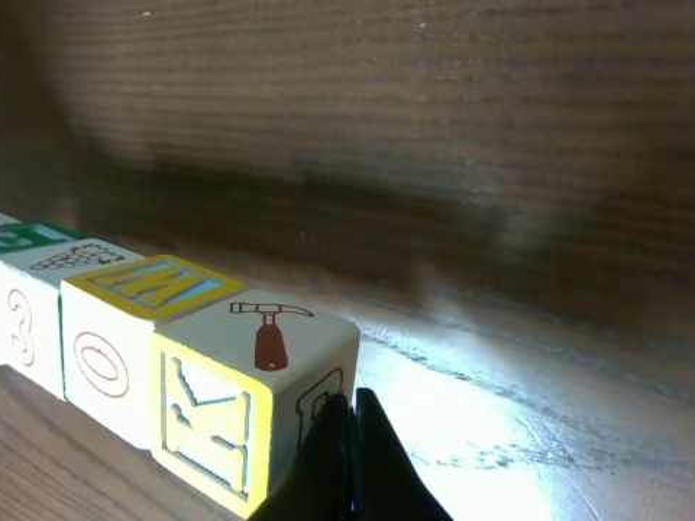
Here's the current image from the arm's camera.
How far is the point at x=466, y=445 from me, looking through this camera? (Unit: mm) Depth: 133 millimeters.
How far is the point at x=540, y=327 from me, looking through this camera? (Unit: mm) Depth: 122 millimeters.
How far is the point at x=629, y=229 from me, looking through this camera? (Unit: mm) Depth: 112 millimeters.
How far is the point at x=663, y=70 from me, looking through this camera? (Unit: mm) Depth: 106 millimeters.
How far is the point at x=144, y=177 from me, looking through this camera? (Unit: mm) Depth: 177 millimeters.
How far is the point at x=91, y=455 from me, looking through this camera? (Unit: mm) Depth: 206 millimeters.
